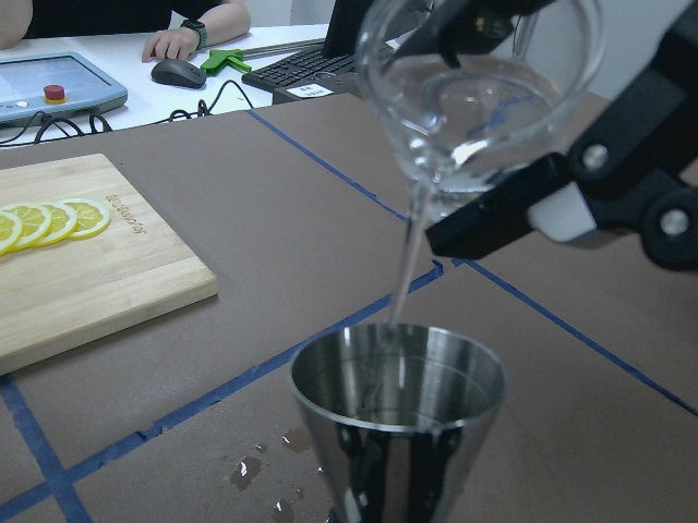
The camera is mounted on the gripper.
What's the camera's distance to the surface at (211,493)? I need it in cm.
Depth: 29.4 cm.
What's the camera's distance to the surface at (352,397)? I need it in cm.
Roughly 14.1 cm.
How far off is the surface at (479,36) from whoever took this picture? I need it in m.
The depth is 0.126 m.
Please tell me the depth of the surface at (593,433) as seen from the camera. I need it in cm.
Estimated at 37.5 cm.
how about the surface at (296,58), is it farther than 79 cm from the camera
Yes
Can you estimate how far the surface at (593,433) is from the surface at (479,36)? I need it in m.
Best guess: 0.343 m.
